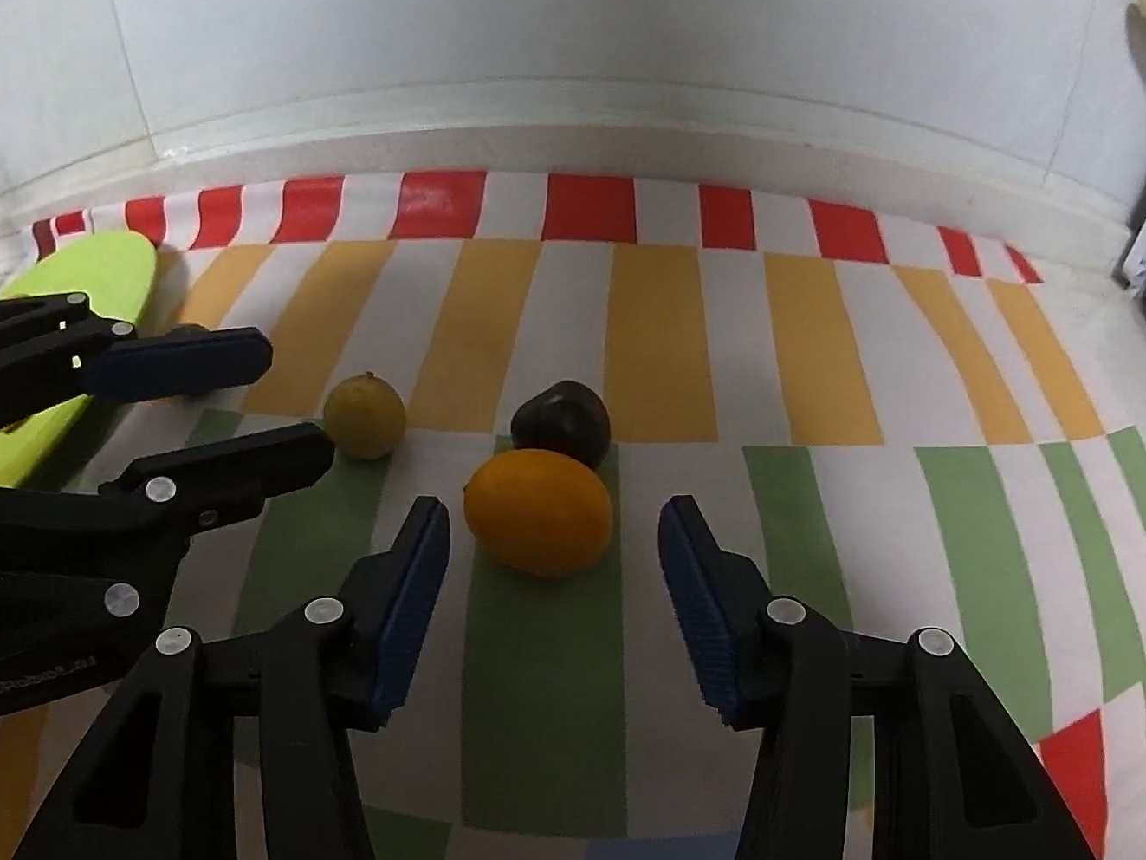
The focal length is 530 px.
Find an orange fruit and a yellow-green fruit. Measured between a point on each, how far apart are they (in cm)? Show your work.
Orange fruit: at (538, 510), depth ~ 11.8 cm
Yellow-green fruit: at (365, 416), depth ~ 14.7 cm
Offset in the image plane ~ 5.4 cm
Depth offset = 14.7 - 11.8 = 2.9 cm
Total distance = sqrt(offset in the image plane**2 + depth offset**2) = sqrt(5.4**2 + 2.9**2) = 6.1 cm
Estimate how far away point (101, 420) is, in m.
0.166
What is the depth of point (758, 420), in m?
0.167
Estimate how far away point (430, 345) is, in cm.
19.3
